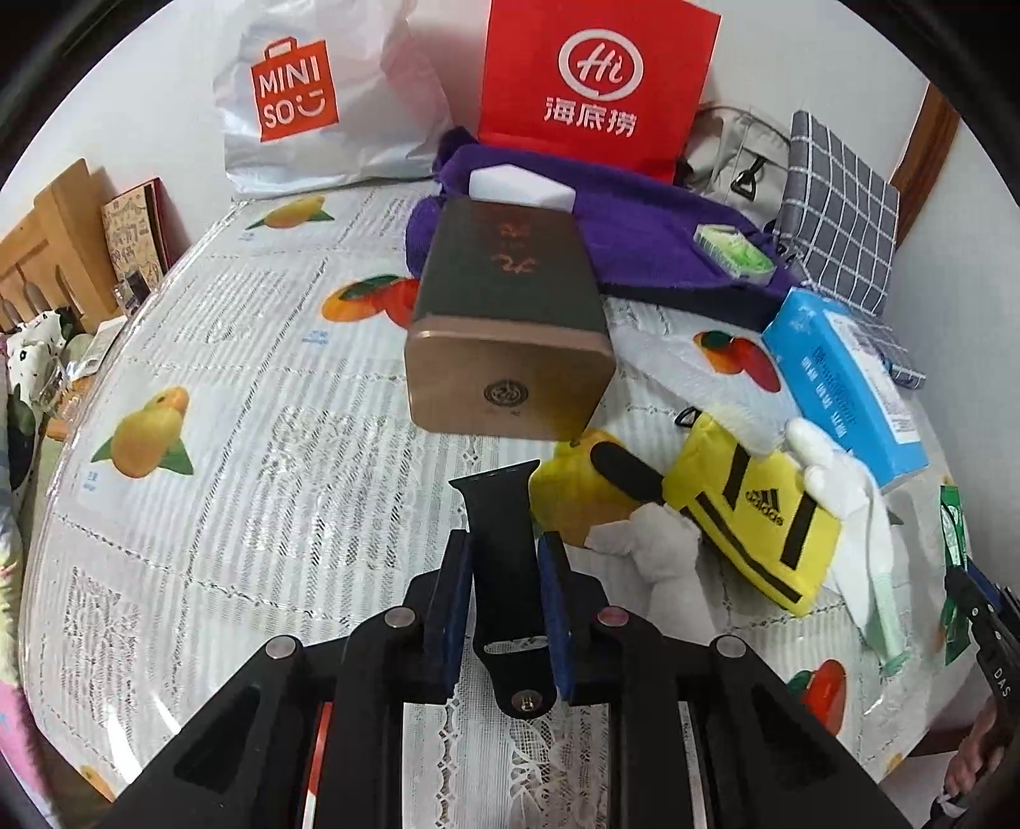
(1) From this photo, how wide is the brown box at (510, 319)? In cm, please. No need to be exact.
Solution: Approximately 7 cm.
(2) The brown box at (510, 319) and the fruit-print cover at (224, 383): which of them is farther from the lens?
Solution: The fruit-print cover.
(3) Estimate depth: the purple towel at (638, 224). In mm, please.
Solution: Approximately 327 mm.
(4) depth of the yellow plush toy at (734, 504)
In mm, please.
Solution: Approximately 150 mm.
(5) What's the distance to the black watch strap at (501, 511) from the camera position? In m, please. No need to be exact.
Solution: Approximately 0.13 m.
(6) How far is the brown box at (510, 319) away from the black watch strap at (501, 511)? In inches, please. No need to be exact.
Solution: Approximately 3 in.
